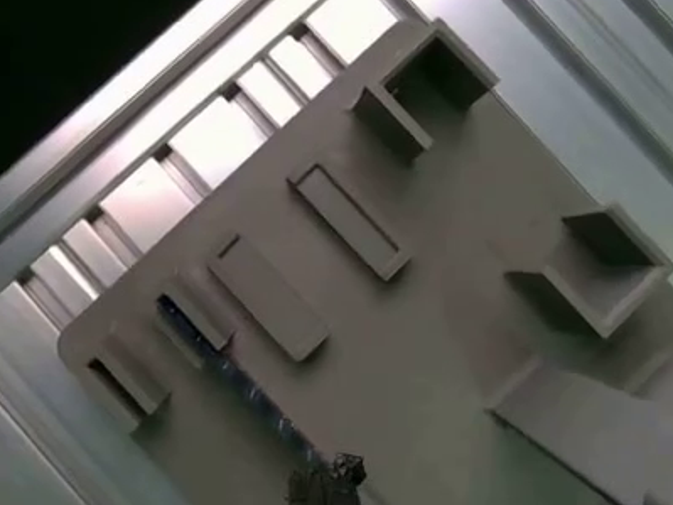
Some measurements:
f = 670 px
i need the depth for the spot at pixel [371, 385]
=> 28 cm
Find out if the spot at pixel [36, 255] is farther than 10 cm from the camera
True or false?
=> true
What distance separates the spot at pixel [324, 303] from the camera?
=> 28 cm
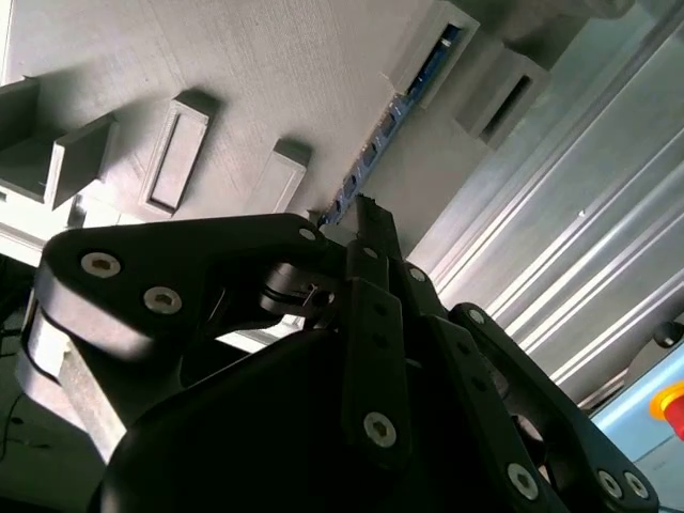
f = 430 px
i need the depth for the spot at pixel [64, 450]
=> 161 cm
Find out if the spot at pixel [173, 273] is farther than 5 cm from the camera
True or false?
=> true
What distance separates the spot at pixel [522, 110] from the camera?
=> 17 cm
